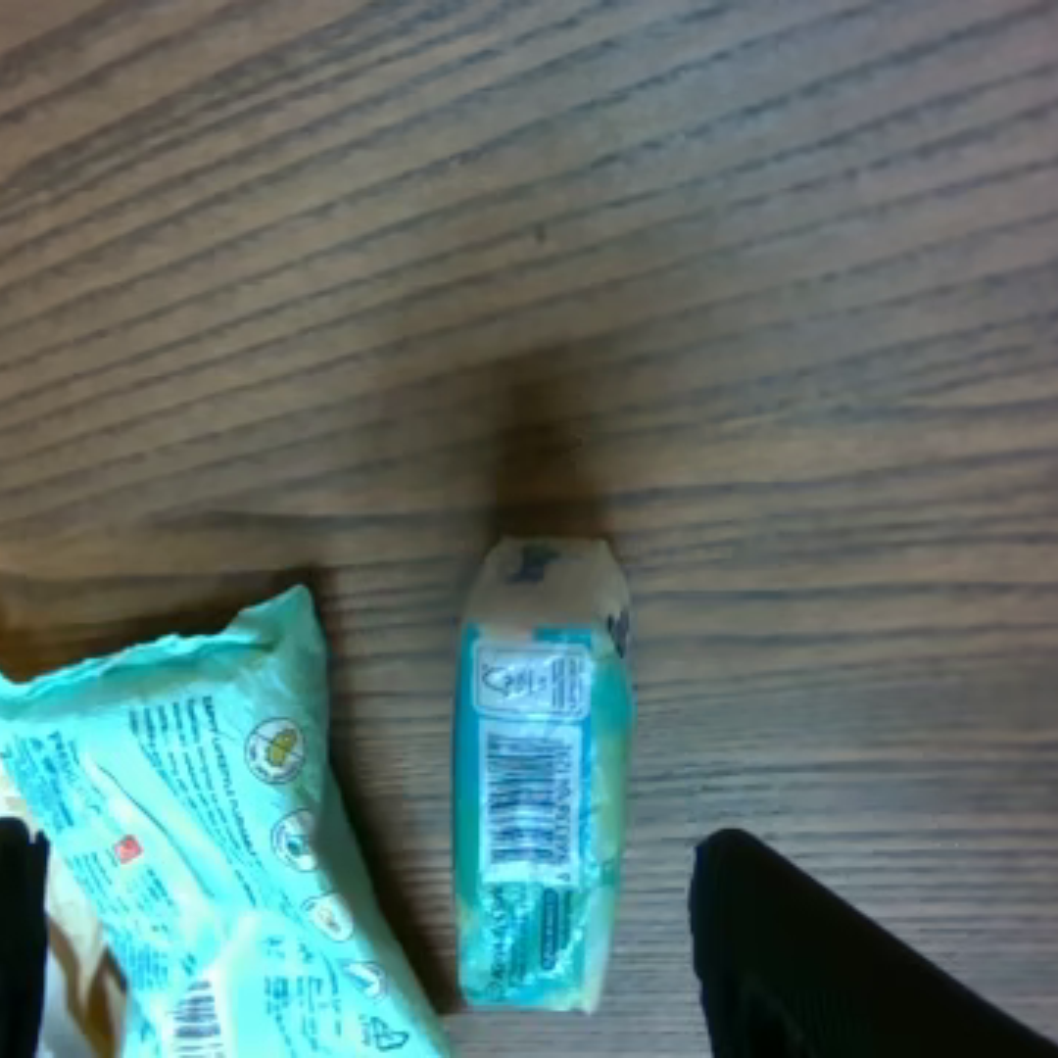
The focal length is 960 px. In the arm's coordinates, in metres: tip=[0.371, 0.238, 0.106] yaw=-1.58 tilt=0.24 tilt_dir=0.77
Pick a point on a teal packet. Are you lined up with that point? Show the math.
Teal packet: at (542, 700)
Where the gripper would land: (459, 651)
Gap right in the picture ≈ 0.013 m
Gap up in the picture ≈ -0.007 m
Picture right, in the arm's axes = (cos(yaw), sin(yaw)) = (cos(-1.58), sin(-1.58)) = (-0.009, -1.000)
Picture up, in the arm's axes = (-sin(yaw), cos(yaw)) = (1.000, -0.009)
Move = gap right * picture right + gap up * picture up = 0.013 * (-0.009, -1.000) + (-0.007) * (1.000, -0.009) = (-0.007, -0.013) m
Goal = tip + move = (0.371, 0.238) + (-0.007, -0.013) = (0.364, 0.225) m
Length of the move = sqrt((-0.007)^2 + (-0.013)^2) = 0.015 m
Lined up (within 0.02 m)? 0.015 < 0.02, so yes
